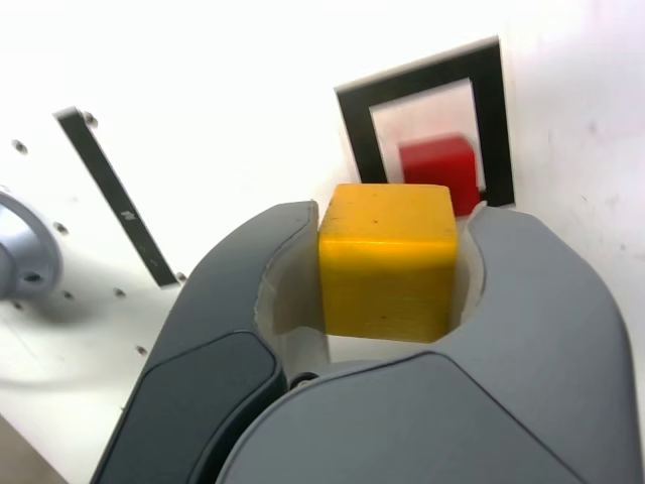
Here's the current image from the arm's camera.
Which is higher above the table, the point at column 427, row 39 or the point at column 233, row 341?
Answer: point at column 233, row 341
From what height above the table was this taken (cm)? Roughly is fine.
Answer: 26
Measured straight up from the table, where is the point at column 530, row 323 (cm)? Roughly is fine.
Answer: 20
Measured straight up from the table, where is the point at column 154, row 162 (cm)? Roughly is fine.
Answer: 0
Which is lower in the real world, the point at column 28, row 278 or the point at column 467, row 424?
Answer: point at column 28, row 278
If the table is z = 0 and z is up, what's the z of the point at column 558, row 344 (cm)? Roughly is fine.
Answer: 21
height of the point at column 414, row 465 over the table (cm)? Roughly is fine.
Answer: 23
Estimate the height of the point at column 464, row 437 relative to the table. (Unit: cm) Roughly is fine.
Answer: 22
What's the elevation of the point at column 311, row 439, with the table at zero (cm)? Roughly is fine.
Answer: 22
